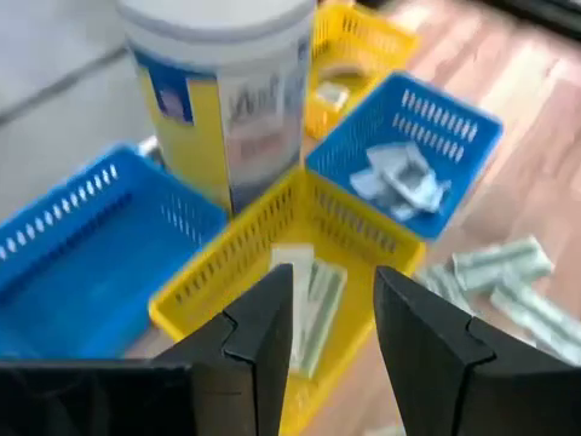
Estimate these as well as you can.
Query: Camera distance of the spot at pixel (479, 332)? Give it in cm.
Result: About 6.7 centimeters.
Query: what is distance of the white lidded tub at (219, 84) to the camera
Give it in cm.
Result: About 20.0 centimeters.
Query: what is distance of the blue bin at (64, 262) to the camera
Give it in cm.
Result: About 30.5 centimeters.
Query: How far is the yellow bin at (251, 253) from where the picture was taken? Give it in cm.
Result: About 30.1 centimeters.
